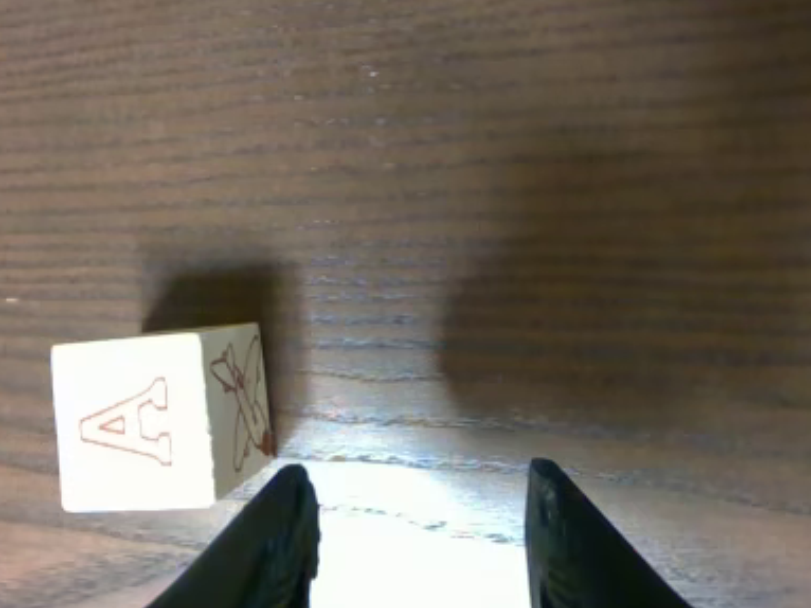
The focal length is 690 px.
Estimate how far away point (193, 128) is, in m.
0.151
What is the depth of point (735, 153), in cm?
12.9
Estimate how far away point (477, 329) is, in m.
0.138
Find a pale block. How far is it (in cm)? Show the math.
Pixel: (161, 392)
Endpoints: (59, 434), (267, 411)
Apparent size = √((267 - 59)² + (434 - 411)²) = 209 px
Physical size ≈ 3.8 cm
Distance from the camera = focal length · physical size / apparent size = 690 · 3.8 / 209 = 12.5 cm
